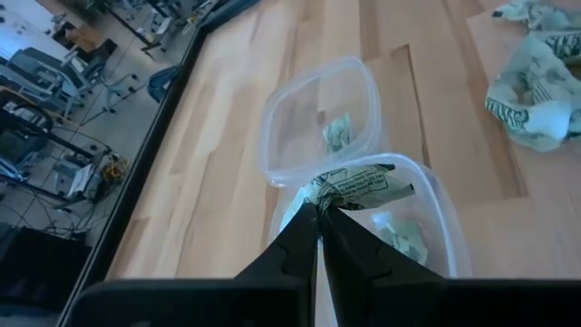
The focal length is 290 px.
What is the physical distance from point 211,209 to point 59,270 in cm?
232.6

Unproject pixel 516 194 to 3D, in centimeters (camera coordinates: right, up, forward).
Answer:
(11.5, -1.5, 15.0)

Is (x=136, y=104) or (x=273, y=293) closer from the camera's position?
(x=273, y=293)

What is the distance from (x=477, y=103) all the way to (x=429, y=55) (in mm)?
63

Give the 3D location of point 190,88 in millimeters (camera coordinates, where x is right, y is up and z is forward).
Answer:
(-167, 126, 476)

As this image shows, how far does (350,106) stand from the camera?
0.251 metres

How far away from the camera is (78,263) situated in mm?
2081

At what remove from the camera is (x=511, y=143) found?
6.45 inches

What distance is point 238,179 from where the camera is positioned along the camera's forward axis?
0.288 m

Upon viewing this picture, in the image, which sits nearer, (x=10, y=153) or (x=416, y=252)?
(x=416, y=252)

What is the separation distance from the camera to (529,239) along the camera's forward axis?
0.454 ft

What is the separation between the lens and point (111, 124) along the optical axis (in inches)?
143.19

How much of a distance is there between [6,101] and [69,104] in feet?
2.868

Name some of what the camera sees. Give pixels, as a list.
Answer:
- clear tub (434, 218)

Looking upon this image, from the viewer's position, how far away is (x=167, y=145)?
418 millimetres

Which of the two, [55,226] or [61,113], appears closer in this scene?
[55,226]

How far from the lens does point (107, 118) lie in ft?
12.581

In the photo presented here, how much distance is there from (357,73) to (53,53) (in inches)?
175.41
